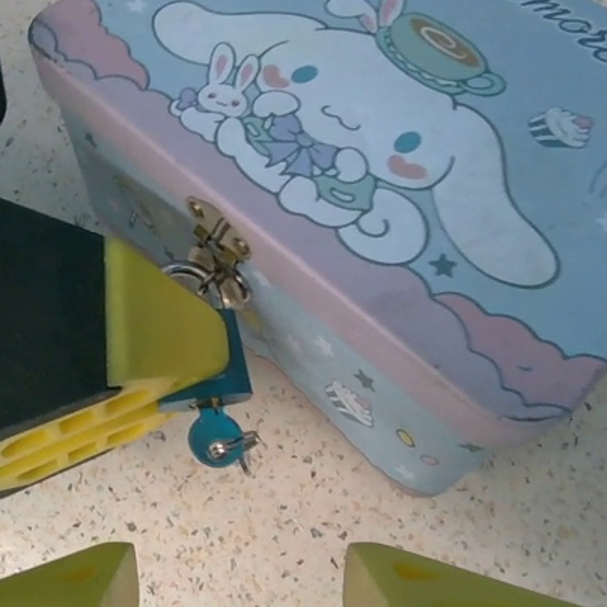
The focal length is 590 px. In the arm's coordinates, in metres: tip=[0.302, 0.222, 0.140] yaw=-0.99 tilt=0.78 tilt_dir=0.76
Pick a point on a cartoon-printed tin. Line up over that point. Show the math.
Cartoon-printed tin: at (458, 173)
Going straight down, the gripper lands at: (303, 551)
Error right in the image ~ 0.049 m
Error up in the image ~ 0.090 m
Image right, in the arm's axes = (cos(yaw), sin(yaw)) = (cos(-0.99), sin(-0.99)) = (0.549, -0.836)
Image up, in the arm's axes = (-sin(yaw), cos(yaw)) = (0.836, 0.549)
Move = error right * image right + error up * image up = 0.049 * (0.549, -0.836) + 0.090 * (0.836, 0.549) = (0.102, 0.008) m
Target = tip + move = (0.302, 0.222) + (0.102, 0.008) = (0.404, 0.230) m
Length of the move = sqrt(0.102**2 + 0.008**2) = 0.102 m
Lined up already (within 0.02 m)? 0.102 >= 0.02, so no
